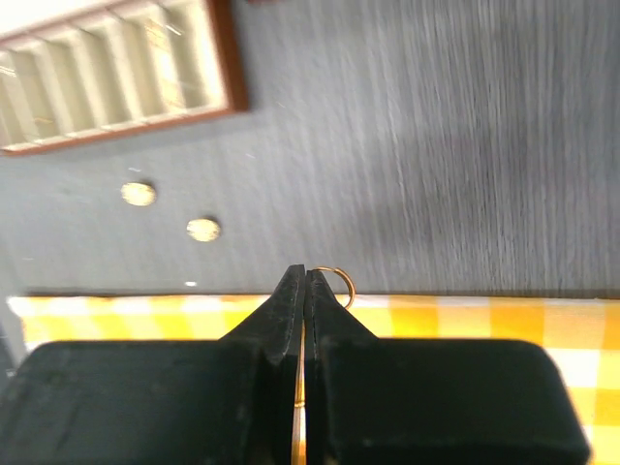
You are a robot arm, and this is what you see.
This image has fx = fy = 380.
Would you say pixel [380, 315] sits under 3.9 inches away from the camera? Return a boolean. false
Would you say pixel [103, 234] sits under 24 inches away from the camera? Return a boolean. true
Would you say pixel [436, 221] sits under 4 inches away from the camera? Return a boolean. false
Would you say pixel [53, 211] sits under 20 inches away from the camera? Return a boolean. true
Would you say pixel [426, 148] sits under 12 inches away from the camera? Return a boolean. true
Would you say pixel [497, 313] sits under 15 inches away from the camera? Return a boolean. true
